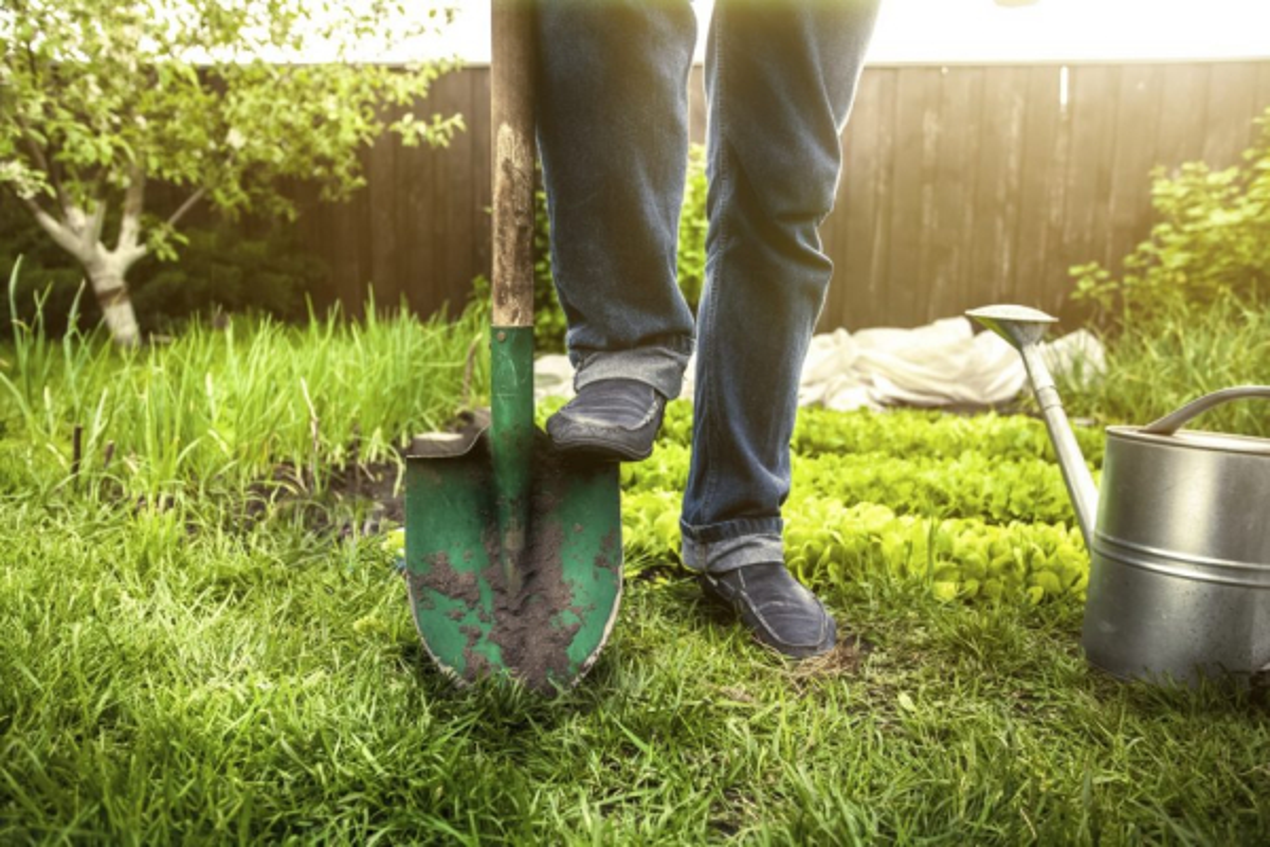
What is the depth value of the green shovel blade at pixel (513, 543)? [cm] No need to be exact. 125 cm
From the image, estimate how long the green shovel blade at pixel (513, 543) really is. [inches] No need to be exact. 14 in
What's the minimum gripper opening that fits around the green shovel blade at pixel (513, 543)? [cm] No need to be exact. 22 cm
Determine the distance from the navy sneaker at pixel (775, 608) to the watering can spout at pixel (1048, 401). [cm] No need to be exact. 40 cm
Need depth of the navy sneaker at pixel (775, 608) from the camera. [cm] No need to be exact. 143 cm
